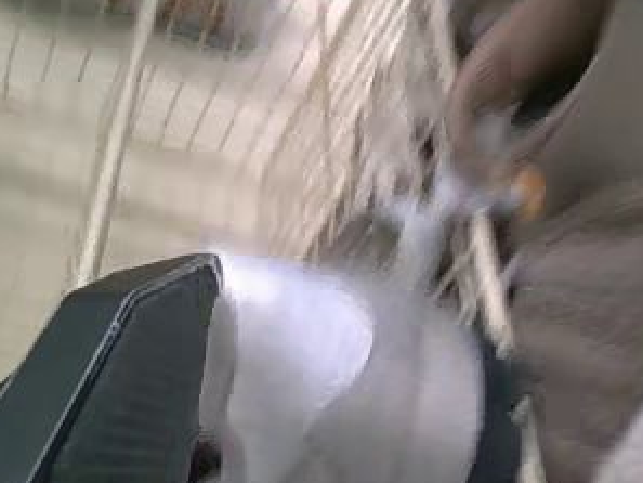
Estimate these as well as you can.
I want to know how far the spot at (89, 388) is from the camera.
7.1 centimeters.
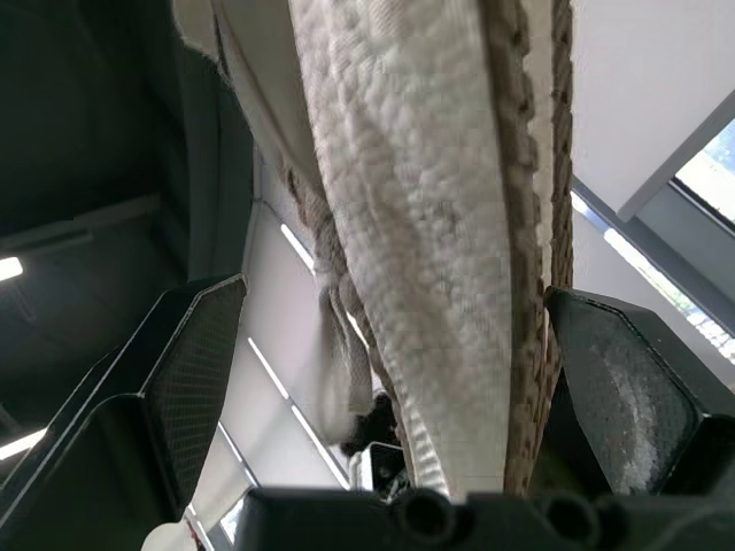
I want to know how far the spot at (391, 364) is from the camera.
10.6 centimeters.
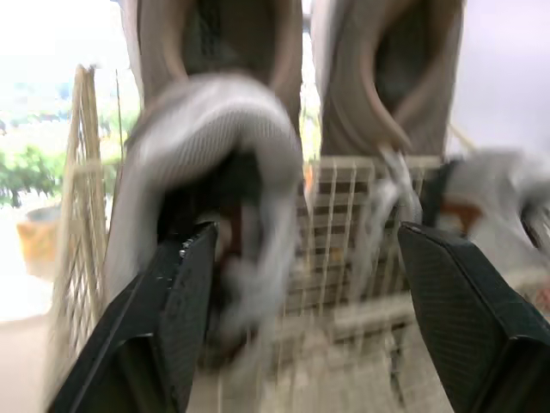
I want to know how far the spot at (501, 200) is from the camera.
17.5 centimeters.
